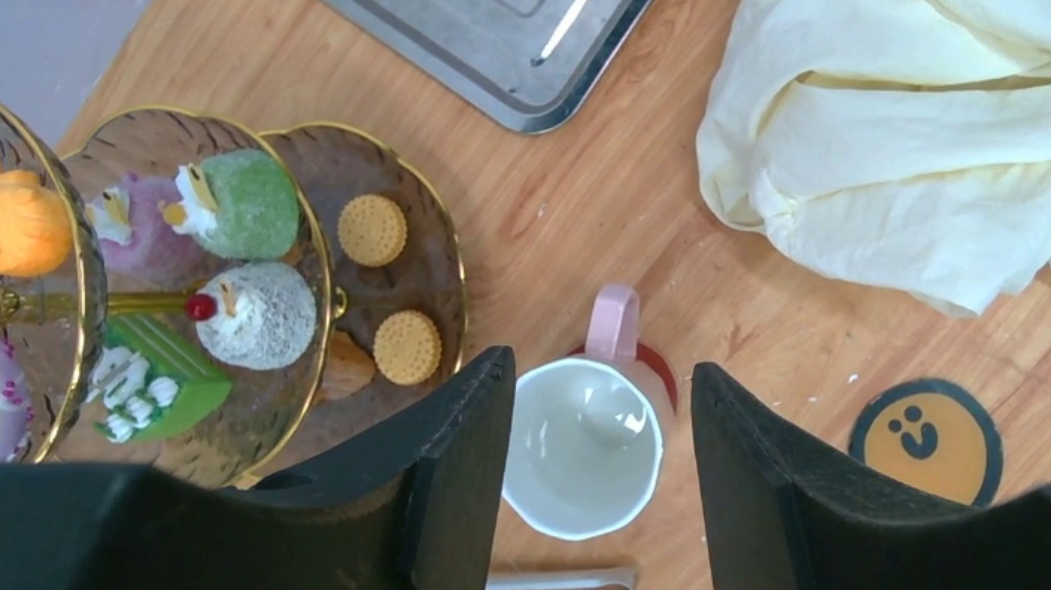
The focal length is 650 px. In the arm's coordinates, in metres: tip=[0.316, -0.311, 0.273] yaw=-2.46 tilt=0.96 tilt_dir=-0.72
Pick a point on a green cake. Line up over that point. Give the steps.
Green cake: at (157, 380)
Going straight down, the gripper lands at: (700, 348)
Gap right in the image ~ -0.242 m
Gap up in the image ~ -0.019 m
Image right, in the arm's axes = (cos(yaw), sin(yaw)) = (cos(-2.46), sin(-2.46)) = (-0.777, -0.630)
Image up, in the arm's axes = (-sin(yaw), cos(yaw)) = (0.630, -0.777)
Move = gap right * image right + gap up * image up = -0.242 * (-0.777, -0.630) + (-0.019) * (0.630, -0.777) = (0.176, 0.167) m
New position = tip + move = (0.316, -0.311) + (0.176, 0.167) = (0.492, -0.144) m
Distance to move = sqrt(0.176**2 + 0.167**2) = 0.243 m
Already lined up (within 0.02 m)? 0.243 >= 0.02, so no
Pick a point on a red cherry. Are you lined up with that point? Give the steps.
Red cherry: at (200, 306)
Going straight down, the gripper lands at: (700, 348)
Gap right in the image ~ -0.215 m
Gap up in the image ~ 0.017 m
Image right, in the arm's axes = (cos(yaw), sin(yaw)) = (cos(-2.46), sin(-2.46)) = (-0.777, -0.630)
Image up, in the arm's axes = (-sin(yaw), cos(yaw)) = (0.630, -0.777)
Move = gap right * image right + gap up * image up = -0.215 * (-0.777, -0.630) + 0.017 * (0.630, -0.777) = (0.178, 0.122) m
New position = tip + move = (0.316, -0.311) + (0.178, 0.122) = (0.494, -0.189) m
Distance to move = sqrt(0.178**2 + 0.122**2) = 0.216 m
Lined up (within 0.02 m)? 0.216 >= 0.02, so no
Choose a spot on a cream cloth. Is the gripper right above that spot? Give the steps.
Cream cloth: at (963, 127)
Going straight down, the gripper lands at: (700, 348)
Gap right in the image ~ 0.126 m
Gap up in the image ~ 0.104 m
Image right, in the arm's axes = (cos(yaw), sin(yaw)) = (cos(-2.46), sin(-2.46)) = (-0.777, -0.630)
Image up, in the arm's axes = (-sin(yaw), cos(yaw)) = (0.630, -0.777)
Move = gap right * image right + gap up * image up = 0.126 * (-0.777, -0.630) + 0.104 * (0.630, -0.777) = (-0.032, -0.160) m
New position = tip + move = (0.316, -0.311) + (-0.032, -0.160) = (0.284, -0.471) m
Distance to move = sqrt((-0.032)**2 + (-0.160)**2) = 0.163 m
Lined up (within 0.02 m)? 0.163 >= 0.02, so no
